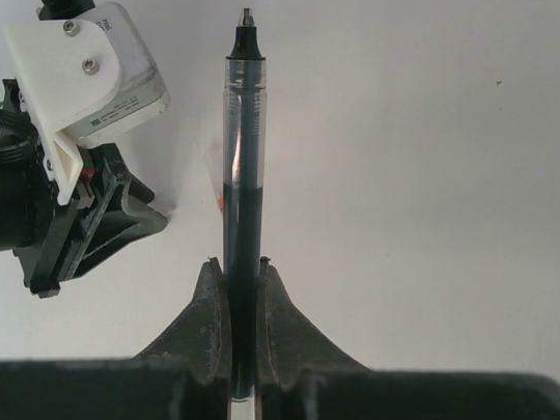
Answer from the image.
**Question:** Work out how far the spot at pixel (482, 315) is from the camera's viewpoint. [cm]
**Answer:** 22.6 cm.

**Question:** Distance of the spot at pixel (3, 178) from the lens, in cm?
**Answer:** 19.4 cm.

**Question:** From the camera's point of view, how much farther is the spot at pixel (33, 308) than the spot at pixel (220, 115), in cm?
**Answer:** 7.1 cm.

